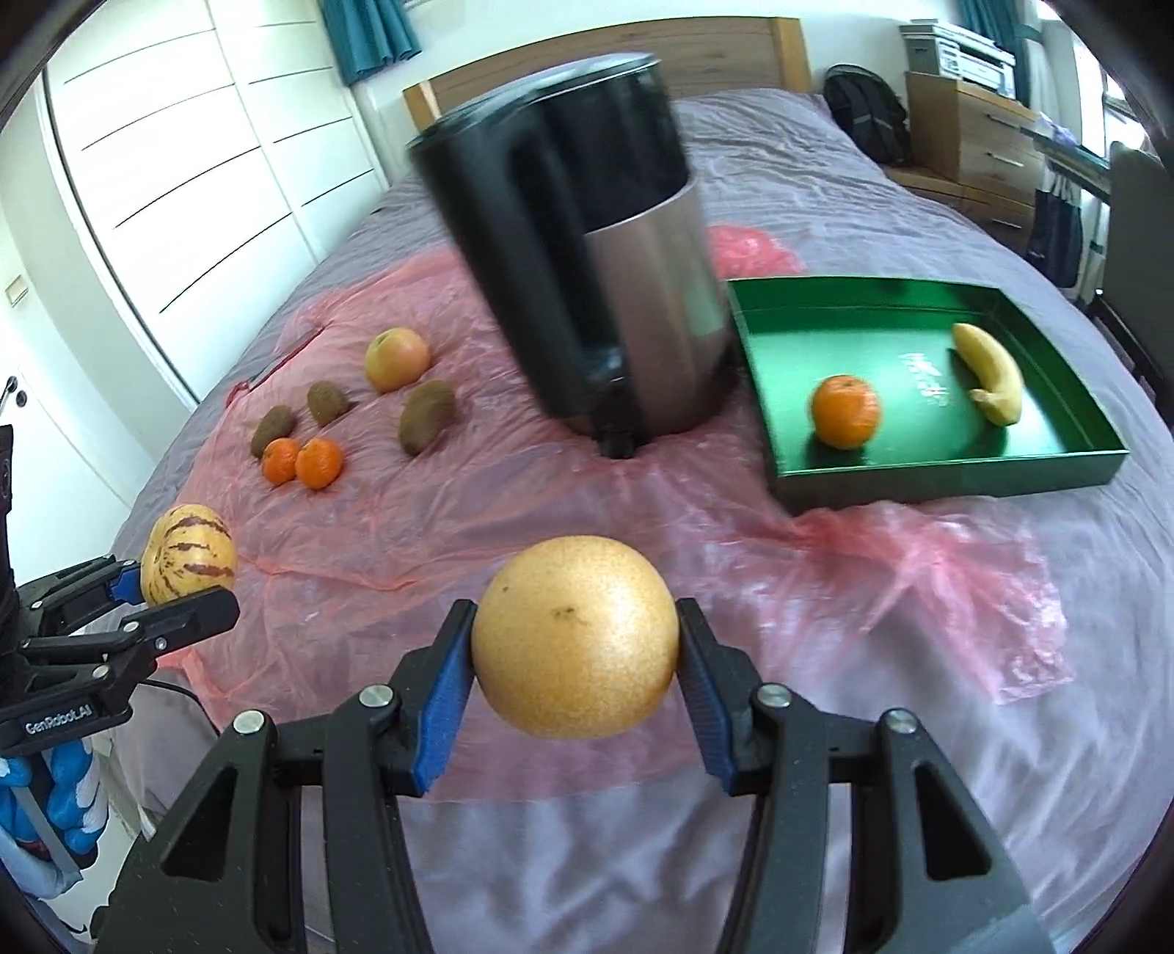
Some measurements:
(1) Does a rightward nudge carry the green tray @ (947, 463) away from the centre or toward the centre of the image?
Solution: Away from the centre
(2) Scanning this image left to right, as in English, would you reach the green tray @ (947, 463) after or before the centre?
Solution: After
